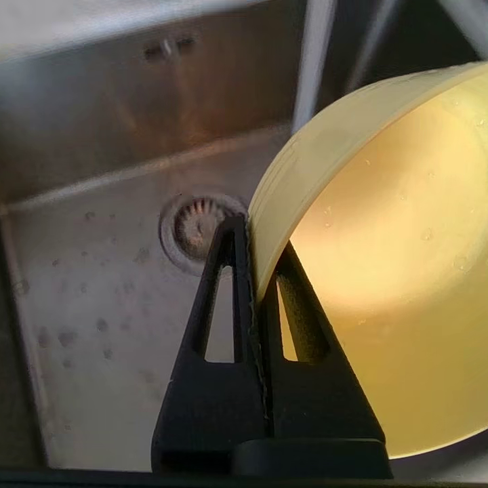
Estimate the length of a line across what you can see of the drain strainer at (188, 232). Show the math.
Physical size ≈ 9.8 cm
Opposite edges: (170, 258), (217, 193)
Size in pixels = sqrt((217 - 170)^2 + (258 - 193)^2) = 80 px
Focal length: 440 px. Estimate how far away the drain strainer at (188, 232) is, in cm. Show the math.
Distance = focal length * physical size / size in pixels = 440 * 9.8 / 80 = 53.9 cm
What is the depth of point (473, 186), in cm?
16.8
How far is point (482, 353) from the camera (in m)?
0.167
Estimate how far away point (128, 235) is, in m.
0.512
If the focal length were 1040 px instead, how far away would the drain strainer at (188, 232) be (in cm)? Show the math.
Distance = focal length * physical size / size in pixels = 1040 * 9.8 / 80 = 127.4 cm
